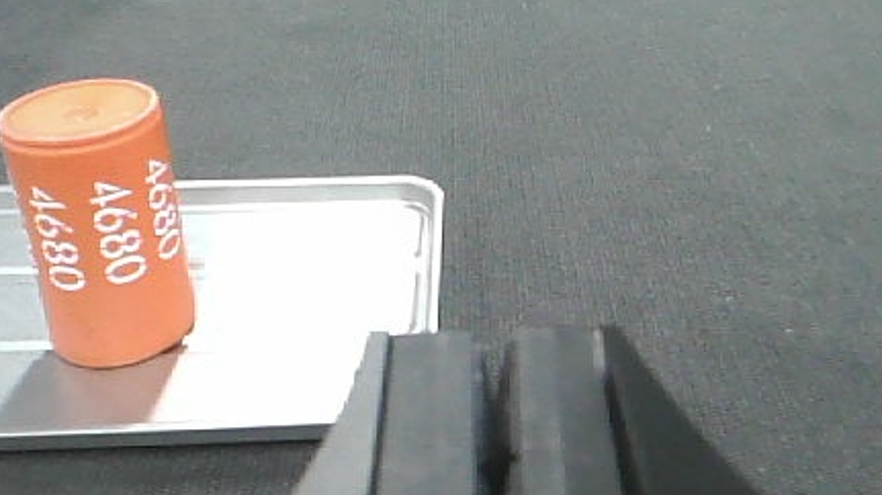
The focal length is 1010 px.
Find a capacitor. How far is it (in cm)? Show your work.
Position in the image: (97, 223)
Endpoints: (71, 82), (141, 362)
Size in the image = sqrt((141 - 71)^2 + (362 - 82)^2) = 289 px
Real size ≈ 9.2 cm
Distance from the camera = focal length * real size / size in the image = 1010 * 9.2 / 289 = 32.2 cm
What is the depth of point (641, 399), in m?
0.098
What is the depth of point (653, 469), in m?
0.085
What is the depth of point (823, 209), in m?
0.405
